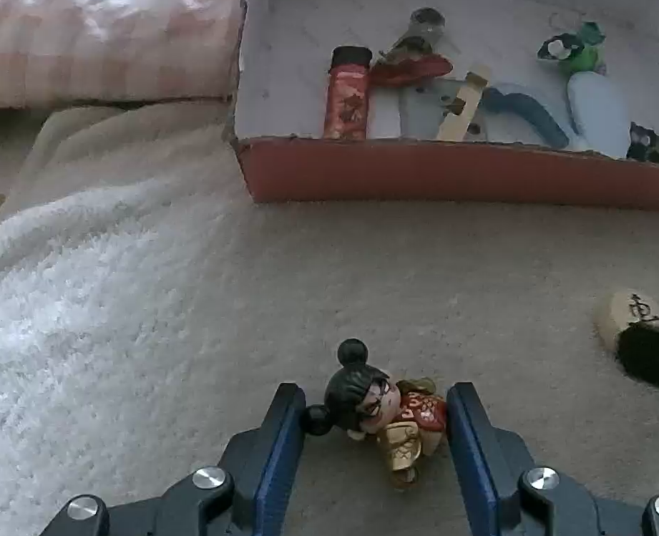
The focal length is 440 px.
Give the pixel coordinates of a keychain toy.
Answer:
(575, 45)

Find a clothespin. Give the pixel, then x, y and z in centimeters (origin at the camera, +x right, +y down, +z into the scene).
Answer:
[461, 111], at (6.1, -7.4, 19.0)

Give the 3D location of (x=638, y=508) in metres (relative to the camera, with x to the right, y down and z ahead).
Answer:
(0.060, 0.048, 0.061)

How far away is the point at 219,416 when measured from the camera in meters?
0.131

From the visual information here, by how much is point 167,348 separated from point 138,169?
0.109 meters

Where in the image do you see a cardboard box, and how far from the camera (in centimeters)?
[477,177], 17.2 centimeters

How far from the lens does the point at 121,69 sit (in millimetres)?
220

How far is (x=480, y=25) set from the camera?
0.761 feet

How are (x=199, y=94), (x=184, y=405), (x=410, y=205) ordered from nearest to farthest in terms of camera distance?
(x=184, y=405), (x=410, y=205), (x=199, y=94)

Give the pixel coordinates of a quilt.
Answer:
(28,16)

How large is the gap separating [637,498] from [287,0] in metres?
0.303

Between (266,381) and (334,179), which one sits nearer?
(266,381)

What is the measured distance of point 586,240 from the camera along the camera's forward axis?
0.595 ft

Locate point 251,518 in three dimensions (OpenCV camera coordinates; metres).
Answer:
(-0.015, 0.046, 0.071)

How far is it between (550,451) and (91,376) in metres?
0.160

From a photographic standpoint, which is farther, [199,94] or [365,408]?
[199,94]

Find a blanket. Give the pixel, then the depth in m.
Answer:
[112, 302], 0.158 m

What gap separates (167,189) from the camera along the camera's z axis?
7.78 inches

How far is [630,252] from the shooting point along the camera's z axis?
0.583 ft

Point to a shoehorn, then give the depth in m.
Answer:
[599,111], 0.202 m

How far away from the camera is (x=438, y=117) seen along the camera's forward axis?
0.200 meters

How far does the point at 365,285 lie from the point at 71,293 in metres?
0.121

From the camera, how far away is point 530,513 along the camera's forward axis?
0.067 m
